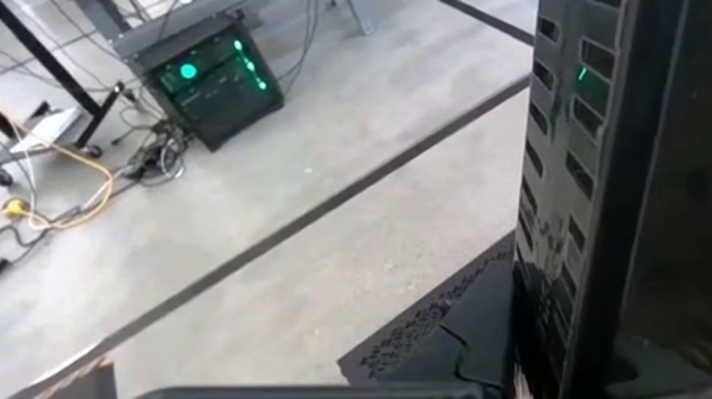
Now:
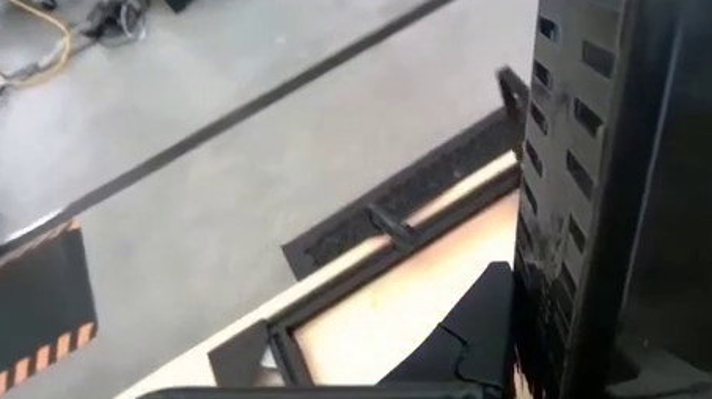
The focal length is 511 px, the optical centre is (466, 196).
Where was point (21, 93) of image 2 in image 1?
[63, 235]
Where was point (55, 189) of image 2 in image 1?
[90, 325]
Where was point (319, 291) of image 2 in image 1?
hidden
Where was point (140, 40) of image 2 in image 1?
[177, 178]
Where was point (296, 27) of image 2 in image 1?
[323, 157]
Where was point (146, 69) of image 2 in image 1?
[183, 204]
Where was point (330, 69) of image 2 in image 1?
[357, 193]
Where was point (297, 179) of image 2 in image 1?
[330, 299]
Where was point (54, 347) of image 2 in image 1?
out of view
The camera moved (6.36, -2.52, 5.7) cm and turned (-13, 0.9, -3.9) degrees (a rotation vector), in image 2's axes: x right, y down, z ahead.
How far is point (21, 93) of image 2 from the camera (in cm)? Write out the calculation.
Same point in image 1: (63, 235)
Lens distortion: too large to triangulate
Estimated depth ≈ 225.7 cm
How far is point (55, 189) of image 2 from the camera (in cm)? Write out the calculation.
Same point in image 1: (90, 325)
Lens distortion: small
Without the rotation = (90, 325) rotated by (13, -0.9, 3.9) degrees = (83, 182)
Shift in x = 83 - 55 = 28 px
Pixels from centre = 83 - 466 = -383 px
Depth = (focal length · move right - pixels from centre · move ahead) / shift = (511 · 6.36 - (-383) · 5.7) / 28 = (3249.96 - (-2183.1)) / 28 = 5433.06 / 28 = 194.0 cm
